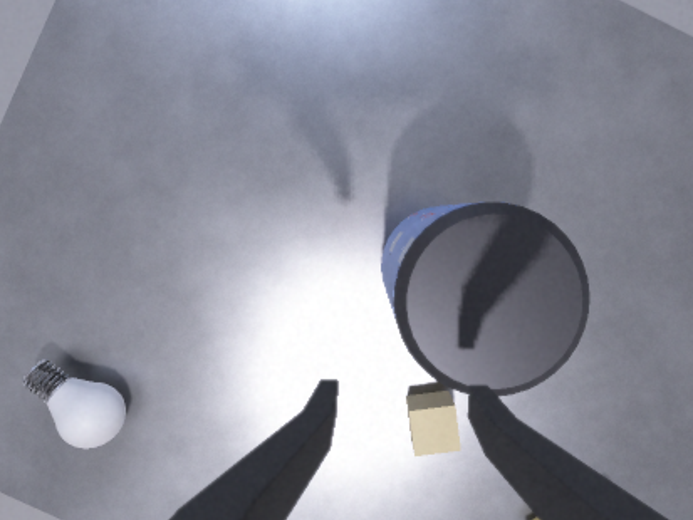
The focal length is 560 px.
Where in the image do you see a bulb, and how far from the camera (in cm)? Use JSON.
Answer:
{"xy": [78, 405], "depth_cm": 28.5}

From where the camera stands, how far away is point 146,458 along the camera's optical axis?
0.317 meters

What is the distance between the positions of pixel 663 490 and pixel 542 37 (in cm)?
25.9

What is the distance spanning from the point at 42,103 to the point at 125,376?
0.504ft

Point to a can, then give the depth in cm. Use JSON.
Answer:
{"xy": [485, 294], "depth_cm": 18.3}

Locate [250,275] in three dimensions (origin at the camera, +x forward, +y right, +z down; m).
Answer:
(0.307, -0.052, 0.009)

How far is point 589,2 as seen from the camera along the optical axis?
29.0 centimetres

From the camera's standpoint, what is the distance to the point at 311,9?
294 millimetres

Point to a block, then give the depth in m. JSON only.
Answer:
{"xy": [433, 423], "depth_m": 0.287}

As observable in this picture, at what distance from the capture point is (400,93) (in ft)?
0.974

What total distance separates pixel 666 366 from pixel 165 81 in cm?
31.5

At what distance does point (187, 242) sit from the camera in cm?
30.7

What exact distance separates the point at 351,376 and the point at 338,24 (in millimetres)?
191

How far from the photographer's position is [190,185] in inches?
11.97

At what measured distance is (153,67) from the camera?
299 millimetres

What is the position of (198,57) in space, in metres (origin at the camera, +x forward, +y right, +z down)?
(0.298, -0.079, -0.108)

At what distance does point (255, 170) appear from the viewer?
0.302 meters
